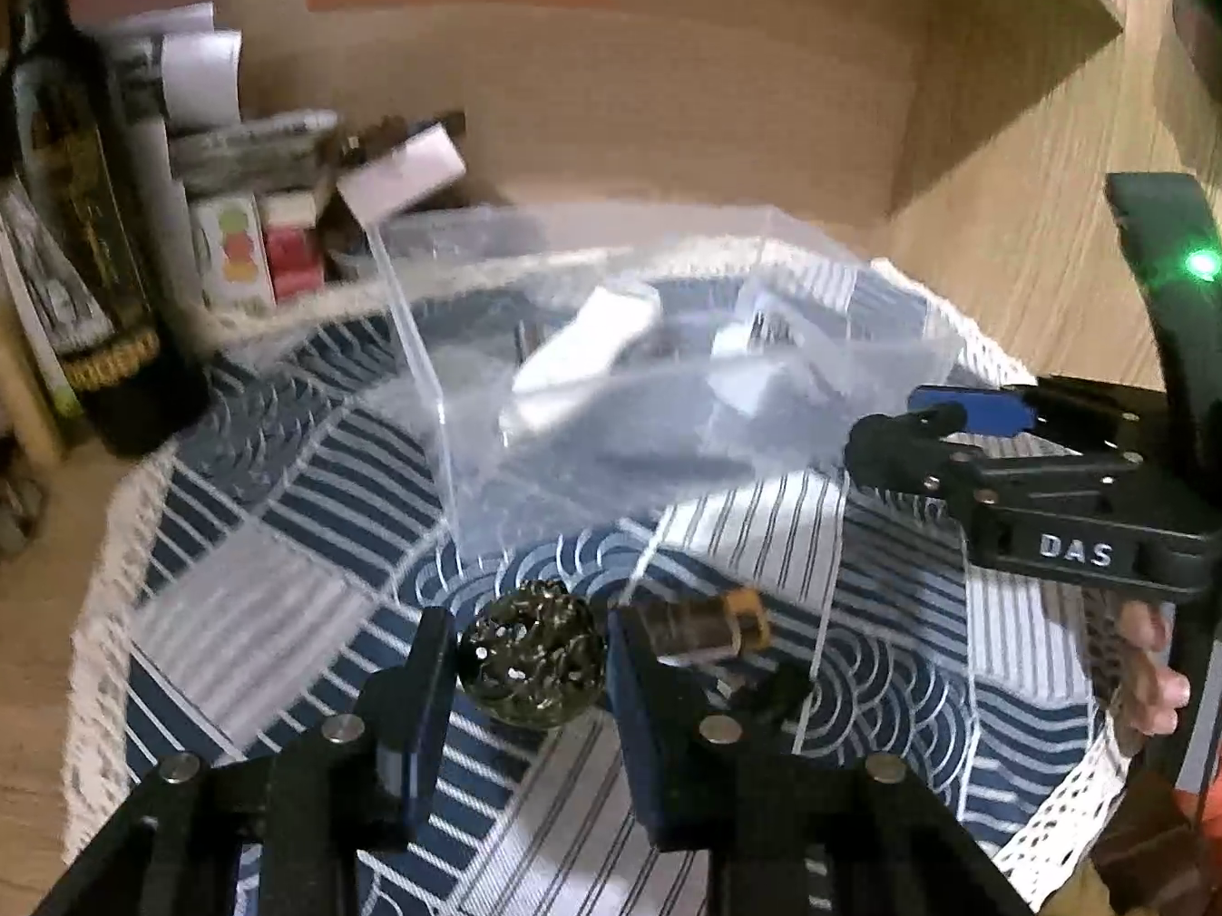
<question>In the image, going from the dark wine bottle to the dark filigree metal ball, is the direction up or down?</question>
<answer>down</answer>
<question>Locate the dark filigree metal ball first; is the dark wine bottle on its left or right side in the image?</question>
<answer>left</answer>
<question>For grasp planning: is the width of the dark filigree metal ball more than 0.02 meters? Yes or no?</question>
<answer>yes</answer>
